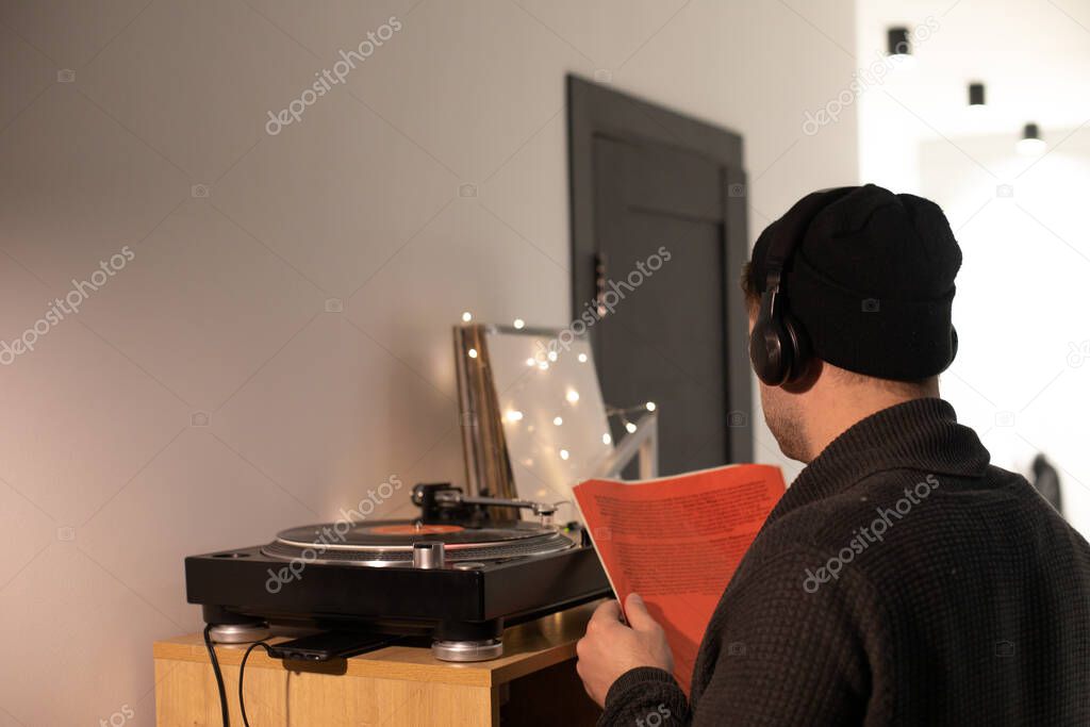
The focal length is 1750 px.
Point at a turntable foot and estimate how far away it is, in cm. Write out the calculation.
Position in the image: (467, 649)
Endpoints: (432, 650), (502, 648)
Size in pixels = sqrt((502 - 432)^2 + (650 - 648)^2) = 70 px
Physical size: about 7.4 cm
Depth = focal length * physical size / size in pixels = 1750 * 7.4 / 70 = 185.0 cm
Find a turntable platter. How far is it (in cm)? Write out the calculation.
Position in the image: (410, 533)
Endpoints: (262, 548), (572, 540)
Size in pixels = sqrt((572 - 262)^2 + (548 - 540)^2) = 310 px
Physical size: about 34.5 cm
Depth = focal length * physical size / size in pixels = 1750 * 34.5 / 310 = 194.8 cm
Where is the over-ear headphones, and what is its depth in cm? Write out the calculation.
Position in the image: (774, 309)
Endpoints: (778, 384), (807, 195)
Size in pixels = sqrt((807 - 778)^2 + (384 - 195)^2) = 191 px
Physical size: about 17.4 cm
Depth = focal length * physical size / size in pixels = 1750 * 17.4 / 191 = 159.4 cm
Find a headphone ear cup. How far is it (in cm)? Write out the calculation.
Position in the image: (796, 349)
Endpoints: (792, 316), (797, 379)
Size in pixels = sqrt((797 - 792)^2 + (379 - 316)^2) = 63 px
Physical size: about 5.7 cm
Depth = focal length * physical size / size in pixels = 1750 * 5.7 / 63 = 158.3 cm
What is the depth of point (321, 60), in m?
2.437
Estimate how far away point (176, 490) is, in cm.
216.7
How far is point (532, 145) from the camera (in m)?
2.899
